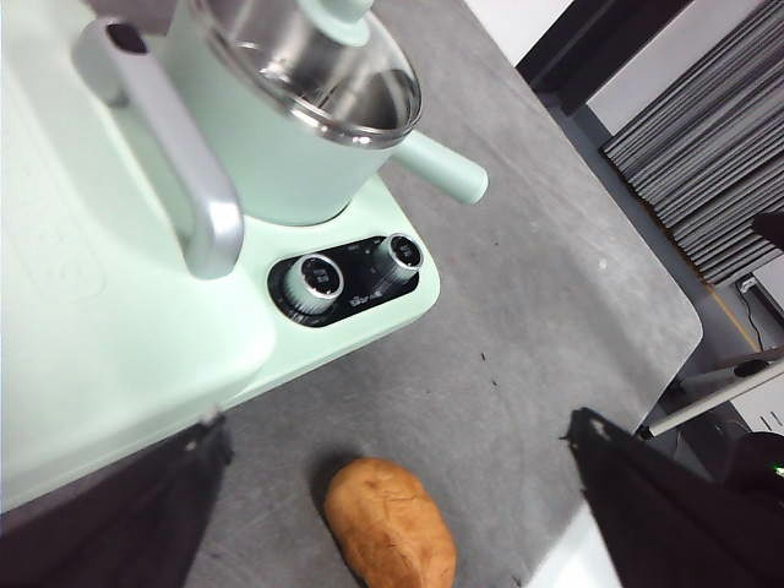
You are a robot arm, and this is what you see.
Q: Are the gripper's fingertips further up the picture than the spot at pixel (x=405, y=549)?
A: Yes.
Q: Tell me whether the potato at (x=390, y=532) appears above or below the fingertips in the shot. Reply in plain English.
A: The potato at (x=390, y=532) appears below the fingertips in the shot.
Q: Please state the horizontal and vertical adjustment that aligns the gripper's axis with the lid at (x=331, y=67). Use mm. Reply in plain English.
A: Aligning the claw with the lid at (x=331, y=67) in the gripper frame takes 43 mm left and 81 mm up.
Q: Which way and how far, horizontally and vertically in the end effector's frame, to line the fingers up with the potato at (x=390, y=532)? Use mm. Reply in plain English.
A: The in-plane displacement from the gripper axis to the potato at (x=390, y=532) amounts to 7 mm left and 166 mm down.
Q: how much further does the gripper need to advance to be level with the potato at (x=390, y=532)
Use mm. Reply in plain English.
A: The along-axis distance from the fingertips to the potato at (x=390, y=532) works out to 144 mm.
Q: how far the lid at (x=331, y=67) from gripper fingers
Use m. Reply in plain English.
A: The distance from the fingertips to the lid at (x=331, y=67) is 0.272 m.
